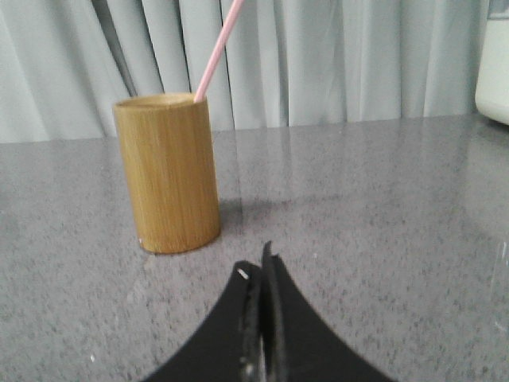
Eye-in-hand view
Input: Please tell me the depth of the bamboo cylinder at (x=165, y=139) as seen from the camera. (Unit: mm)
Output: Approx. 318 mm.
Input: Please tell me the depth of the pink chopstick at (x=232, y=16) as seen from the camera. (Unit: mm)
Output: Approx. 327 mm.
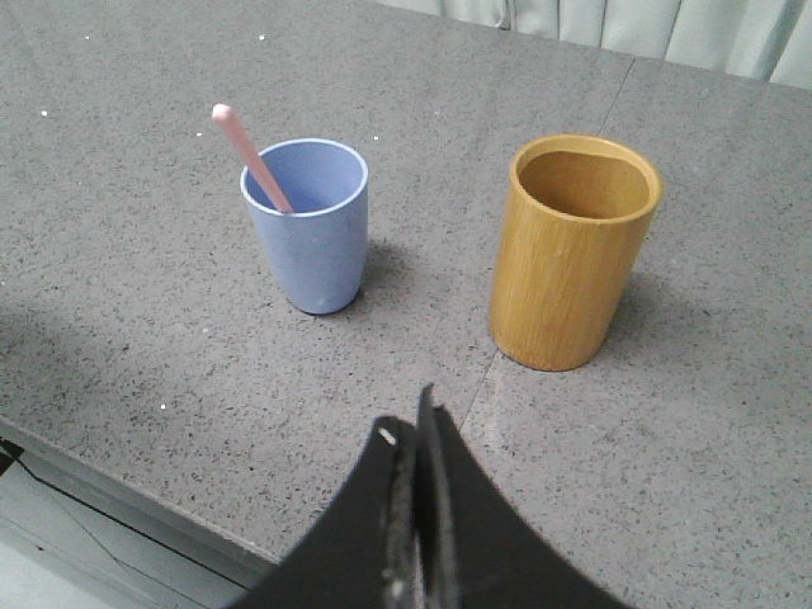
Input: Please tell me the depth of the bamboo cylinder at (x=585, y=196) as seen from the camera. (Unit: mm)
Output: Approx. 393 mm.
